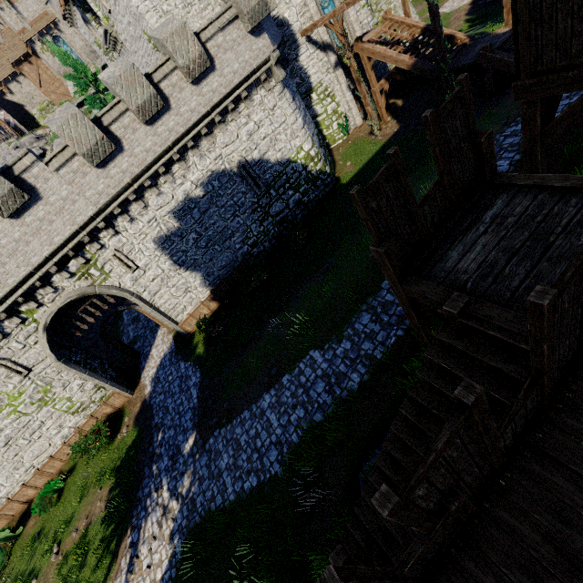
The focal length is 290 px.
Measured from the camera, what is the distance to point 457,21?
25.6m

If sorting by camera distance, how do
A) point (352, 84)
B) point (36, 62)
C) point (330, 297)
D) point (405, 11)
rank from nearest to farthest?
point (330, 297) < point (405, 11) < point (352, 84) < point (36, 62)

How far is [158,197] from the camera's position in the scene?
1538 centimetres

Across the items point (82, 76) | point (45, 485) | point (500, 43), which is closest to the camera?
point (500, 43)

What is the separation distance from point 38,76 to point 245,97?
4577cm

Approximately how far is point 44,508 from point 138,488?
684cm

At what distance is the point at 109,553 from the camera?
467 inches

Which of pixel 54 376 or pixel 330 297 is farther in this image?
pixel 54 376

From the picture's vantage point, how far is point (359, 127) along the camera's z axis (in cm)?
2442

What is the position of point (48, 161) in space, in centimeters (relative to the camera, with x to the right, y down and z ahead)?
(-1031, -551, 1238)

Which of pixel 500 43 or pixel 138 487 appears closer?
pixel 138 487

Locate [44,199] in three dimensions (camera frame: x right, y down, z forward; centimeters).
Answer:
(-1074, -397, 1266)

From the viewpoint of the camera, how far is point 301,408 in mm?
10141

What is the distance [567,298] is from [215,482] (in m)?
12.4

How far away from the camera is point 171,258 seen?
16.8m

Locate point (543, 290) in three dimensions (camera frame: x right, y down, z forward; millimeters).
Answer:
(1914, -10, 2215)

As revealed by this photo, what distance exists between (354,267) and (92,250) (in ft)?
42.4

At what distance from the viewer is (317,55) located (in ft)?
69.5

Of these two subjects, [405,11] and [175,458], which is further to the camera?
[405,11]

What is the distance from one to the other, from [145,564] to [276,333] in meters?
9.74

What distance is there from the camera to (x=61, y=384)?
52.4 ft

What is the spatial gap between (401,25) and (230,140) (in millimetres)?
14510

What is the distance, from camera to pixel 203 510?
35.2 ft
